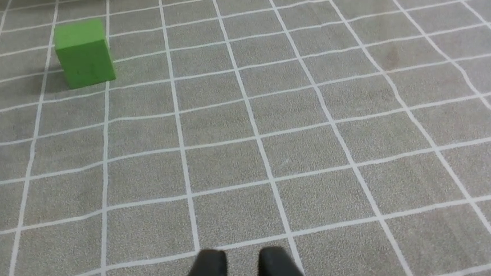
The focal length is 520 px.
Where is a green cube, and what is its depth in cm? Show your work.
Position in the image: (82, 50)
Endpoints: (75, 23), (90, 84)
Apparent span = √((90 − 75)² + (84 − 23)²) = 63 px
Physical span ≈ 4.8 cm
Distance from the camera = focal length × physical span / apparent span = 520 × 4.8 / 63 = 39.6 cm
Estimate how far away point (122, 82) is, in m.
0.40
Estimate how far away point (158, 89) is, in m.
0.38
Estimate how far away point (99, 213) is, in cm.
29.6
